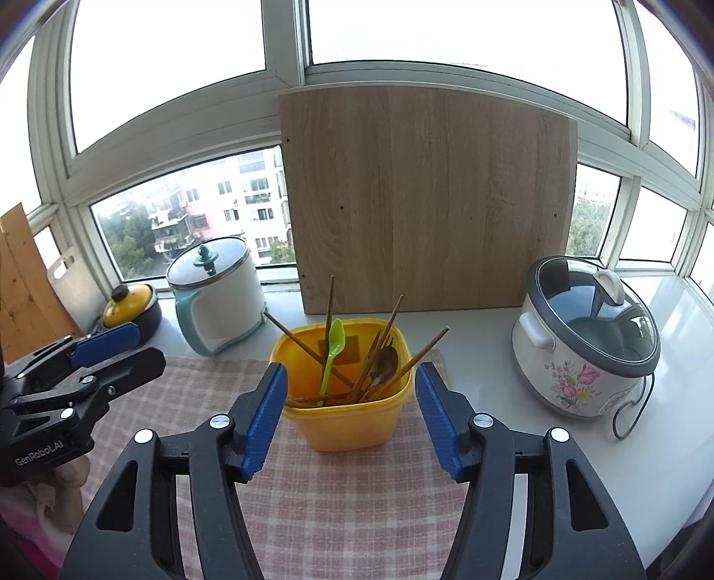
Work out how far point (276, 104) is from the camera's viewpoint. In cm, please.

Around 36.3 cm

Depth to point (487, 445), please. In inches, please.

Around 2.5 in

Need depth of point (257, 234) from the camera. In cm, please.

Around 60.0 cm

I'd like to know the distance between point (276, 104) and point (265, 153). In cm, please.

Around 12.9 cm

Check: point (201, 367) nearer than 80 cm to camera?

Yes

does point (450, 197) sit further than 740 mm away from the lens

No

